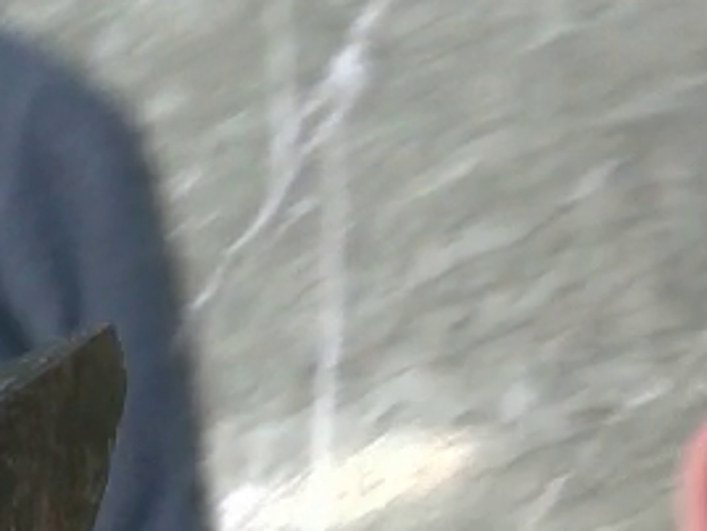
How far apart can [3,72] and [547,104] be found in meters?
0.22

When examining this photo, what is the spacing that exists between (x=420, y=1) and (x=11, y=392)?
295 mm

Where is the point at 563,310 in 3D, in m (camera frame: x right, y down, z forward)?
(0.071, 0.015, 0.346)

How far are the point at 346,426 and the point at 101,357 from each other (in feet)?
0.73

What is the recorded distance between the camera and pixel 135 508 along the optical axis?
362mm

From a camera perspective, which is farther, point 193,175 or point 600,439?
point 193,175

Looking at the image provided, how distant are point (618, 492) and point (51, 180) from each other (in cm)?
24.0

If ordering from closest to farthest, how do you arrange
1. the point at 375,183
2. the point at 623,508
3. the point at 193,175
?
the point at 623,508, the point at 375,183, the point at 193,175

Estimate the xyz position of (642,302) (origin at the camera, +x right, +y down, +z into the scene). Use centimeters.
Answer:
(9.6, 1.2, 33.7)

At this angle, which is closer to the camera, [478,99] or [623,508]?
[623,508]

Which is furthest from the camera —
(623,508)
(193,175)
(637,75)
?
(193,175)

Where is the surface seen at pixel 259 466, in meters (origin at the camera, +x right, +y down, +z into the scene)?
(-0.032, 0.070, 0.372)

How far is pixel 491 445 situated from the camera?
0.34 meters

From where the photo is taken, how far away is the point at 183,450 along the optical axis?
1.231 ft

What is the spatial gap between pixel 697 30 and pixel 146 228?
212mm

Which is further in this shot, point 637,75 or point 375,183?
point 375,183

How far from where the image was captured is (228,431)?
37.9cm

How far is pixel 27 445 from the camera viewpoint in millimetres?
124

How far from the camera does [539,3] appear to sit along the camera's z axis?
37.0 cm

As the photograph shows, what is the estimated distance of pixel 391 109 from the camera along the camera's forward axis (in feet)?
1.25

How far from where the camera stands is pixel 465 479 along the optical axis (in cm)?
34.6

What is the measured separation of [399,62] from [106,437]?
0.848 ft

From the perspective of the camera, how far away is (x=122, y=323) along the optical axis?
37.9cm
